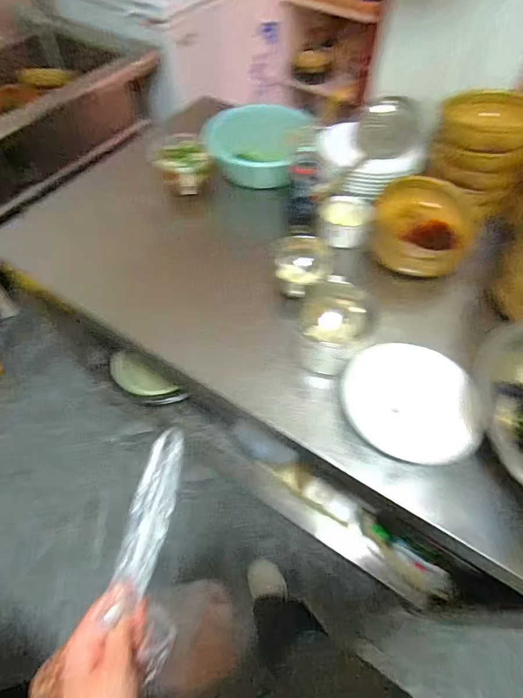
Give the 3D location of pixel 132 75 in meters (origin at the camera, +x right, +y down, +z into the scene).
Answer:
(-0.488, -1.034, 1.511)

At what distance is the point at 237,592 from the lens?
46.94 inches

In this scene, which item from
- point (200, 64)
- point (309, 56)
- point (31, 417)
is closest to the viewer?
point (31, 417)

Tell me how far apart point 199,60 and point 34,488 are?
5.748 feet

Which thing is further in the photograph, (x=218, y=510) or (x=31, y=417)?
(x=31, y=417)

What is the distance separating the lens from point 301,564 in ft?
3.939

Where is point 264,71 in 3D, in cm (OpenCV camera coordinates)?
(1.3, -135.2, 194.5)

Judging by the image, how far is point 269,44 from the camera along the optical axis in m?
1.890

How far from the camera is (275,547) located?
4.032ft

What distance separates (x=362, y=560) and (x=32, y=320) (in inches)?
63.86

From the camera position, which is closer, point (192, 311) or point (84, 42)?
point (192, 311)

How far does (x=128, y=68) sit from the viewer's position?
1.501m

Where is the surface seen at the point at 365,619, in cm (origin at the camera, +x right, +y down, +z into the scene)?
(29.5, 76.7, 113.3)

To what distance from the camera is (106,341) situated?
1112 mm

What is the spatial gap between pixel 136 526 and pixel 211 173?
0.853 metres

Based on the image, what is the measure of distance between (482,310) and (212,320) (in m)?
0.700

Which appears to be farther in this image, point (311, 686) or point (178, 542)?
point (178, 542)

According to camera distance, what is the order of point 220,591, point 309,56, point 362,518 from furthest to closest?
point 309,56, point 220,591, point 362,518

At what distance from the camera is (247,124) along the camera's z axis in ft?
3.313

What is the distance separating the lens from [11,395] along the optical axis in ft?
5.629

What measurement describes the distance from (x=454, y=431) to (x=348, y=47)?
6.756 ft

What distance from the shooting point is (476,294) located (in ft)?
2.622

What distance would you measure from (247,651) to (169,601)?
26.4 centimetres
